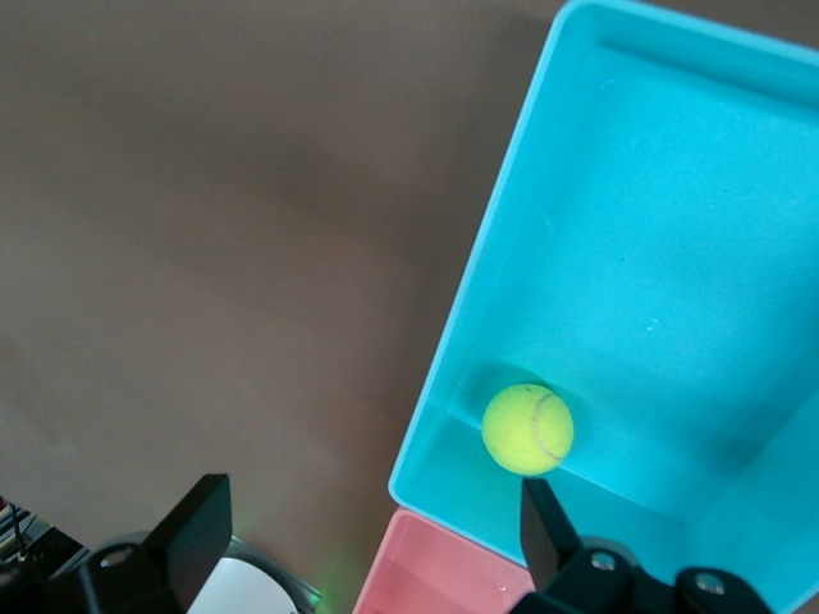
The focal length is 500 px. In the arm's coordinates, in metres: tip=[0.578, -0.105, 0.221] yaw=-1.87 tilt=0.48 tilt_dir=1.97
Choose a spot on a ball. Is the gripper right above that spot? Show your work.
Ball: at (529, 427)
Spot straight below the gripper: (511, 273)
Gap right in the image ≈ 0.029 m
Gap up in the image ≈ -0.095 m
Image right, in the arm's axes = (cos(yaw), sin(yaw)) = (cos(-1.87), sin(-1.87)) = (-0.295, -0.956)
Image up, in the arm's axes = (-sin(yaw), cos(yaw)) = (0.956, -0.295)
Move = gap right × image right + gap up × image up = 0.029 × (-0.295, -0.956) + (-0.095) × (0.956, -0.295) = (-0.099, 0.000) m
New position = tip + move = (0.578, -0.105) + (-0.099, 0.000) = (0.479, -0.105) m
Distance to move = √((-0.099)² + 0.000²) = 0.099 m
Lined up (within 0.02 m)? 0.099 ≥ 0.02, so no
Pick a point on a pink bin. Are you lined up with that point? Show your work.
Pink bin: at (437, 568)
Spot straight below the gripper: (511, 273)
Gap right in the image ≈ -0.054 m
Gap up in the image ≈ -0.335 m
Image right, in the arm's axes = (cos(yaw), sin(yaw)) = (cos(-1.87), sin(-1.87)) = (-0.295, -0.956)
Image up, in the arm's axes = (-sin(yaw), cos(yaw)) = (0.956, -0.295)
Move = gap right × image right + gap up × image up = -0.054 × (-0.295, -0.956) + (-0.335) × (0.956, -0.295) = (-0.304, 0.150) m
New position = tip + move = (0.578, -0.105) + (-0.304, 0.150) = (0.274, 0.045) m
Distance to move = √((-0.304)² + 0.150²) = 0.339 m
Lined up (within 0.02 m)? 0.339 ≥ 0.02, so no
